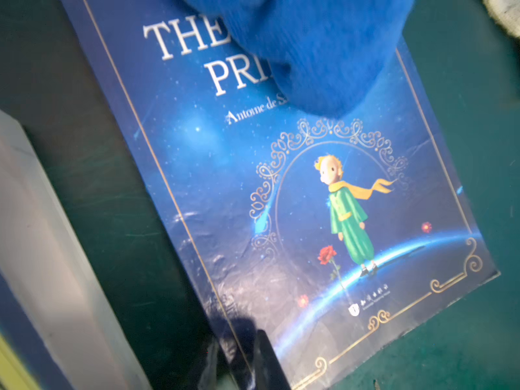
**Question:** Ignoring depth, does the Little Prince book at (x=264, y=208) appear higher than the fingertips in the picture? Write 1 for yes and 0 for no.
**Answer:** 1

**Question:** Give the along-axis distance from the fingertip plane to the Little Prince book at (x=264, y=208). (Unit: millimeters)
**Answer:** 27 millimeters

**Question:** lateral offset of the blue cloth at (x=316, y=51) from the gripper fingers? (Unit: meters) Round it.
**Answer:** right by 0.03 meters

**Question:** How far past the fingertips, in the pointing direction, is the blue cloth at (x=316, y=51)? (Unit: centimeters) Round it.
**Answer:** 4 centimeters

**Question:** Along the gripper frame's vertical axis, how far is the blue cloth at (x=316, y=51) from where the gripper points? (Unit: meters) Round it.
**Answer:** up by 0.10 meters

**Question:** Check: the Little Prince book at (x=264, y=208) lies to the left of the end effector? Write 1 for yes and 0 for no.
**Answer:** 0

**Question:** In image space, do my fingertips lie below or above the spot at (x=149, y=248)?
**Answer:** below

